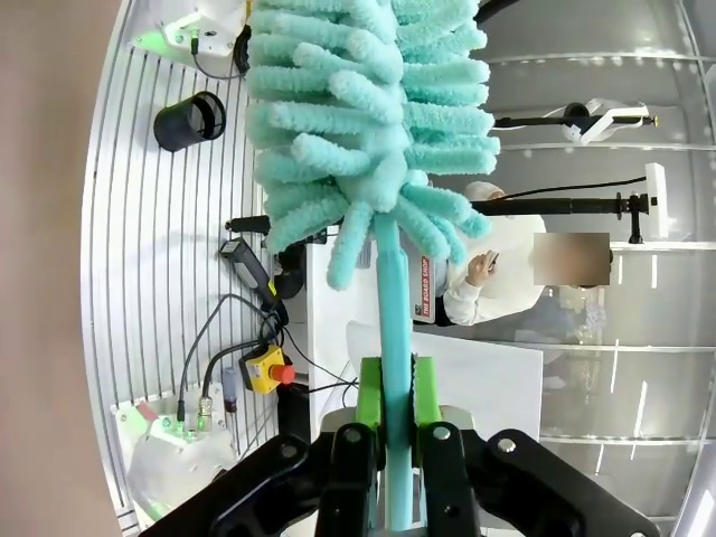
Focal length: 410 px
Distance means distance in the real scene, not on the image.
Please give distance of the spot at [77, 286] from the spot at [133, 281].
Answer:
~20.1 cm
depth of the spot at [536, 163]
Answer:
~222.6 cm
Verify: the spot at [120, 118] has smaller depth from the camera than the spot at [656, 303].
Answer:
yep
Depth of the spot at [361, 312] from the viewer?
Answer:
~98.9 cm
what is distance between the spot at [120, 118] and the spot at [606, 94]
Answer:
~254.2 cm
